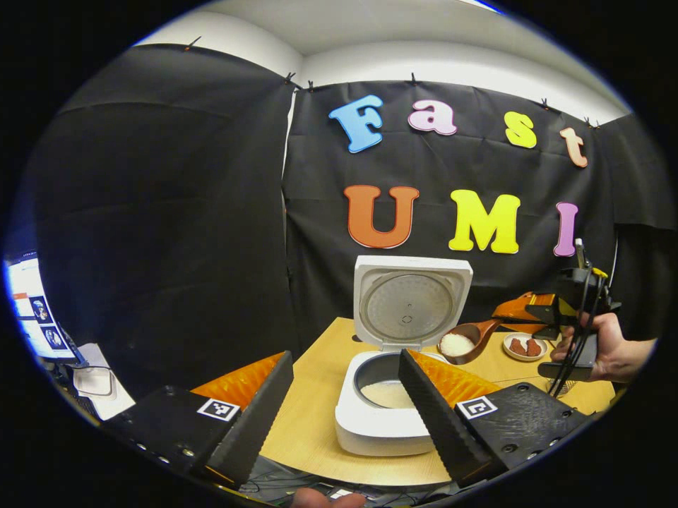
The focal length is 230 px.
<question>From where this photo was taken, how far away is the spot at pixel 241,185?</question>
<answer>81.8 cm.</answer>
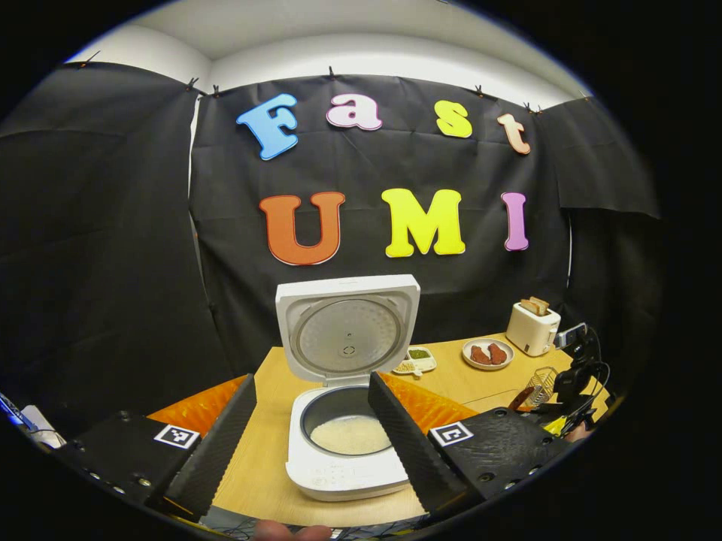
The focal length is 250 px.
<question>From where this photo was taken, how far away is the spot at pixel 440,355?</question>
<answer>76.4 cm.</answer>
